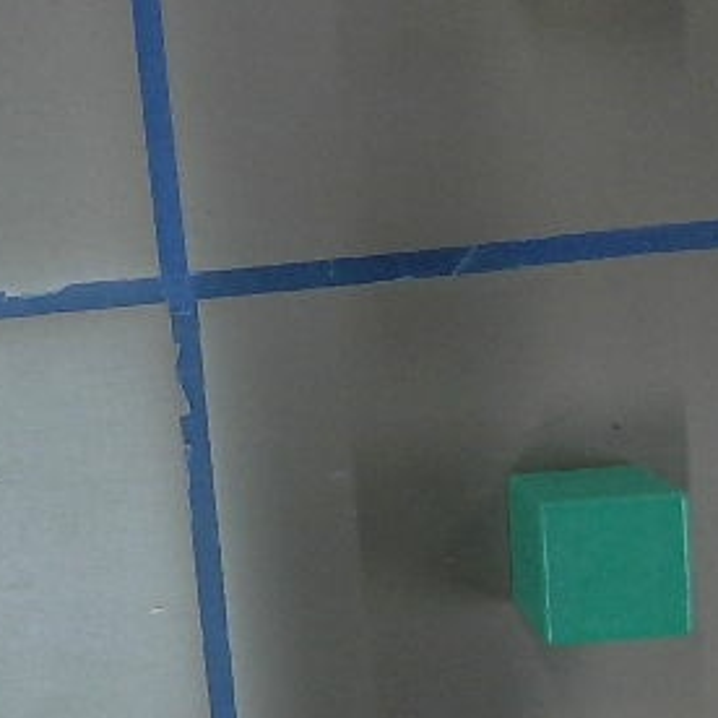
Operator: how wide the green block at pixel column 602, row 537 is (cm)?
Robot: About 5.8 cm
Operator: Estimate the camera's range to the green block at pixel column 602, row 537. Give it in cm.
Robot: About 39.6 cm
